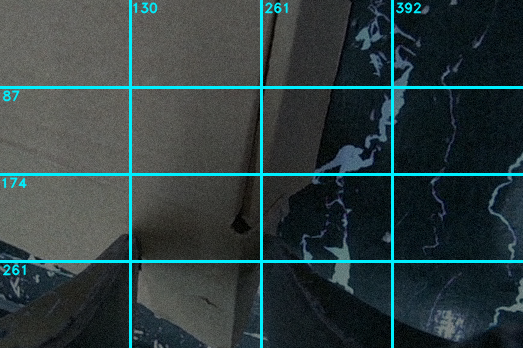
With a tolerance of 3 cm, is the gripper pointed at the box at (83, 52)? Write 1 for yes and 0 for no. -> 0
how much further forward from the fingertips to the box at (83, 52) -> 3.9 cm
